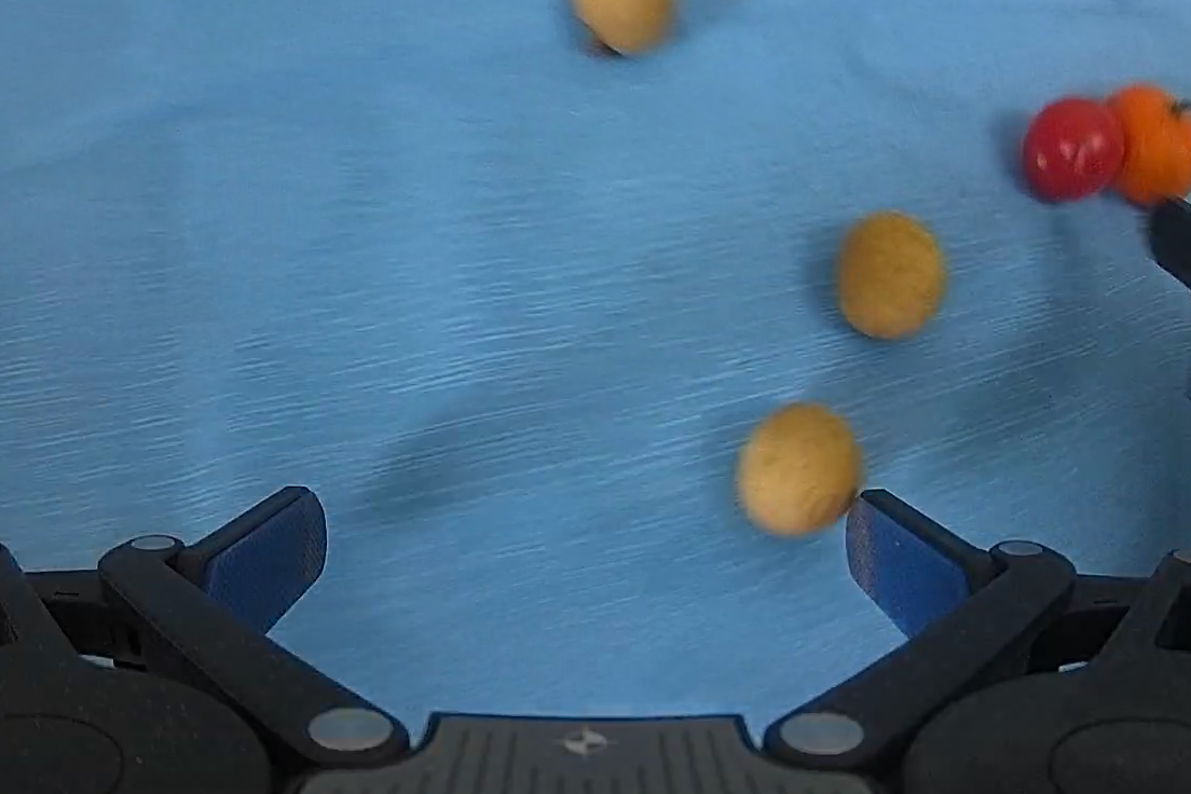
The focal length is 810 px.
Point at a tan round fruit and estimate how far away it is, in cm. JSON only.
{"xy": [892, 279], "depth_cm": 16.2}
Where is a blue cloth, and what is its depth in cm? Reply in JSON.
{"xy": [196, 153], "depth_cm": 17.9}
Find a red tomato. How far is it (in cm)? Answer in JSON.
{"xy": [1072, 148], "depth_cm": 18.2}
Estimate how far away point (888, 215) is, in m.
0.17
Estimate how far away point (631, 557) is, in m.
0.15
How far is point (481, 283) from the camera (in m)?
0.17
